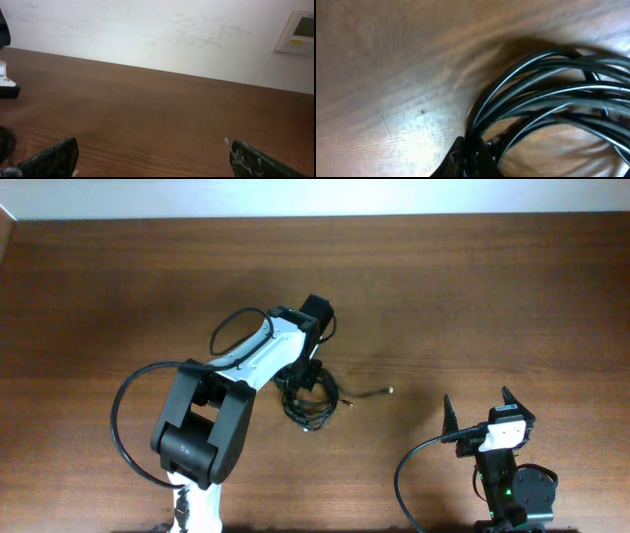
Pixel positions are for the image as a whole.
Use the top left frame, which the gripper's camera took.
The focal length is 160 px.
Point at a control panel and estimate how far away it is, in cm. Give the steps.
Location: (297, 32)
Opposite edges: (294, 52), (298, 10)
Apparent size = √((298 − 294)² + (52 − 10)²) = 42 px
True size ≈ 13.1 cm
Depth = focal length × true size / apparent size = 160 × 13.1 / 42 = 49.9 cm
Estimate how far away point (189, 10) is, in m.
0.523
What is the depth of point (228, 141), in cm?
33.8
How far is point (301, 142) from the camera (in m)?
0.361
